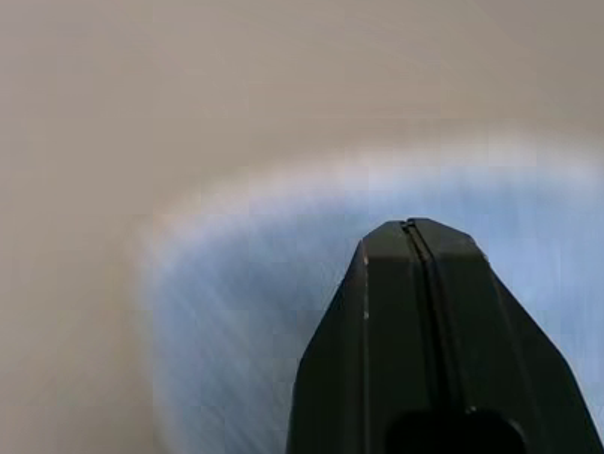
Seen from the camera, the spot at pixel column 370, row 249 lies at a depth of 78 millimetres.
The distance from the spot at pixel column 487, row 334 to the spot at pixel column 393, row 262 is 15 millimetres.
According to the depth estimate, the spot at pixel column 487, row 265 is 73 millimetres from the camera.
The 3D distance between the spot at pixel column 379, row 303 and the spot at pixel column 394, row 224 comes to 23 millimetres.
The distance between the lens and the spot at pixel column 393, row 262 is 74 millimetres.
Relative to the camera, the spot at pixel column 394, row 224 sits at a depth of 89 millimetres.
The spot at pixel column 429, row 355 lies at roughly 65 millimetres from the camera.
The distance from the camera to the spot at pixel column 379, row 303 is 69 millimetres.
